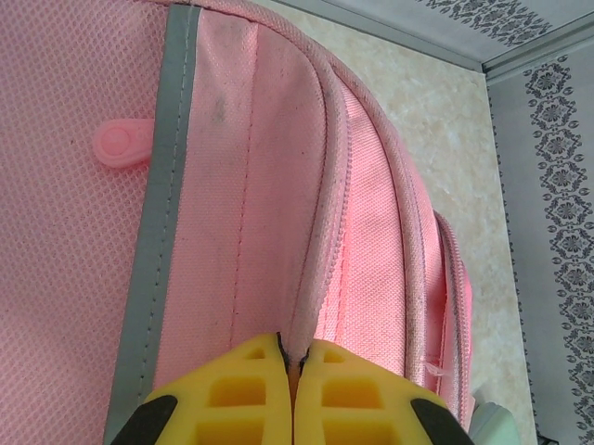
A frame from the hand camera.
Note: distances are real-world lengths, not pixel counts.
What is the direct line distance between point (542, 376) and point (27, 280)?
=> 856 millimeters
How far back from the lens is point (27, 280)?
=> 102 millimeters
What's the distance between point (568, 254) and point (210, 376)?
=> 774 millimeters
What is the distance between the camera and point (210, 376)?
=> 71 millimeters
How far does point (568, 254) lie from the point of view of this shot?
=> 649 millimeters
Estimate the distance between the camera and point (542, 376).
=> 692 millimeters
